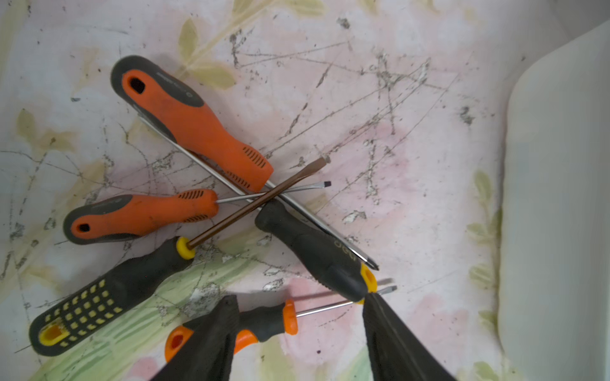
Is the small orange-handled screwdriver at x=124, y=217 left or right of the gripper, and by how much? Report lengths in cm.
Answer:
10.0 centimeters left.
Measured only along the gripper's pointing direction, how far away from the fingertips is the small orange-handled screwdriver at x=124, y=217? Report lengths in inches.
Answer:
1.5 inches.
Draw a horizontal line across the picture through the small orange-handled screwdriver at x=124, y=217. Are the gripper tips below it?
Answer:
Yes.
